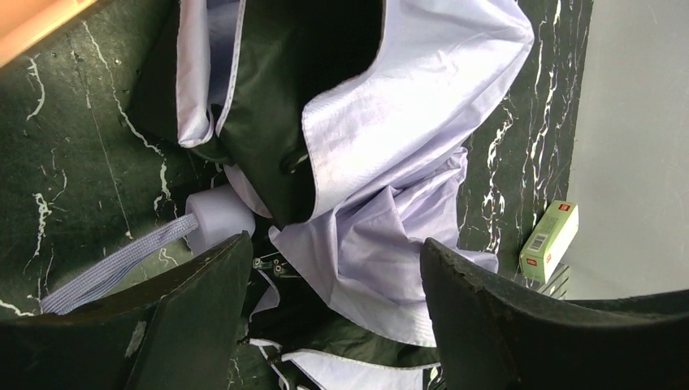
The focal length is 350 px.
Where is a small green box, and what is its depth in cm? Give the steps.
Location: (556, 227)
Opposite edges: (527, 277), (571, 202)
Size in the image = √((571 − 527)² + (277 − 202)²) = 87 px
True size ≈ 12.6 cm
Depth = focal length × true size ÷ size in the image = 350 × 12.6 ÷ 87 = 50.7 cm
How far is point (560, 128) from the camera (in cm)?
48.4
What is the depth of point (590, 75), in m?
0.51
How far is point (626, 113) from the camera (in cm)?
49.2
